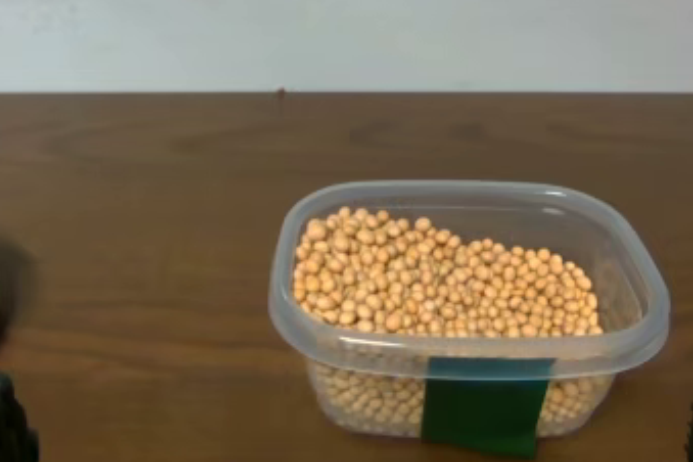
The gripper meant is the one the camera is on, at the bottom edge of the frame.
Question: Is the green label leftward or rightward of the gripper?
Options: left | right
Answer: right

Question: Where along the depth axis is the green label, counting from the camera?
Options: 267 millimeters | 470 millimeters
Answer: 267 millimeters

